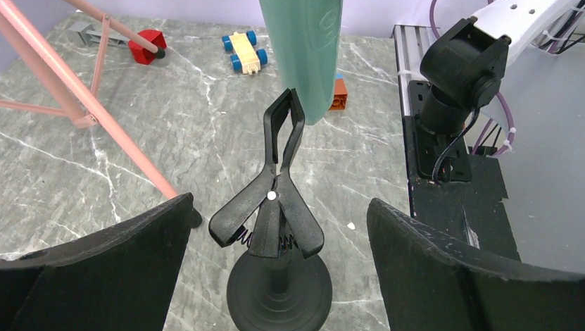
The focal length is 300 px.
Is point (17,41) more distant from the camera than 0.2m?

yes

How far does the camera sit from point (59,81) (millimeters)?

347mm

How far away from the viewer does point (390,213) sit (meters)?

0.118m

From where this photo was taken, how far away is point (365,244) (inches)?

13.9in

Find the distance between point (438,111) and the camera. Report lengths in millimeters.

410mm

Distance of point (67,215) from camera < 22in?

yes

